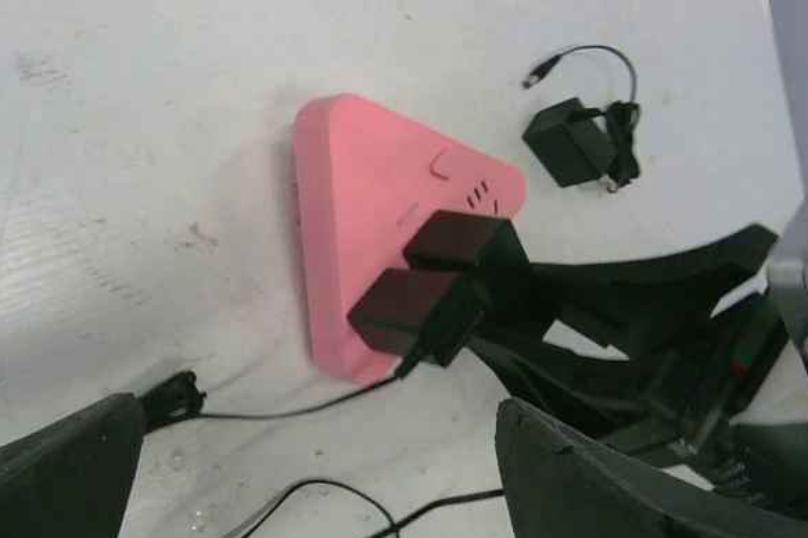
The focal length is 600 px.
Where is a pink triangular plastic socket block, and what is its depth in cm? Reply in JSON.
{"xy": [383, 172], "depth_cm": 27.4}
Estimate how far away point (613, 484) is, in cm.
8.9
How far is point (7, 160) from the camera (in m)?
0.249
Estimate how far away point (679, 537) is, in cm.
6.9
